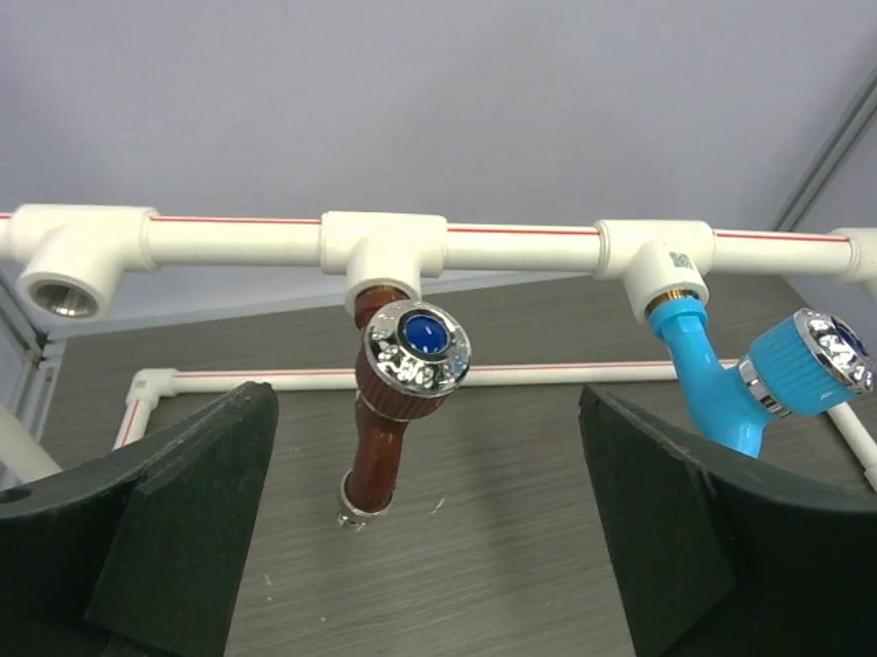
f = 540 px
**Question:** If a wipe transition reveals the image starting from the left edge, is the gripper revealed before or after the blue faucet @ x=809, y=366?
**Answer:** before

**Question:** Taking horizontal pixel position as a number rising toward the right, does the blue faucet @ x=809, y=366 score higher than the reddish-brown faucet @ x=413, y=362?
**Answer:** yes

